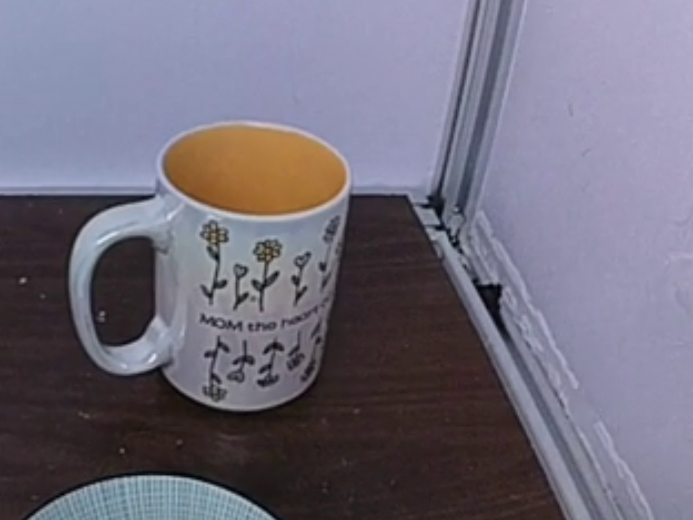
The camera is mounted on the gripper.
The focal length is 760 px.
The spot at (436, 378) has a depth from the camera of 40.9 centimetres.
The spot at (267, 290) has a depth from the camera of 31.7 centimetres.
The spot at (449, 272) has a depth from the camera of 51.9 centimetres.
The spot at (327, 65) has a depth from the camera of 52.7 centimetres.
The spot at (543, 18) has a depth from the camera of 47.9 centimetres.
The spot at (625, 381) has a depth from the camera of 41.5 centimetres.
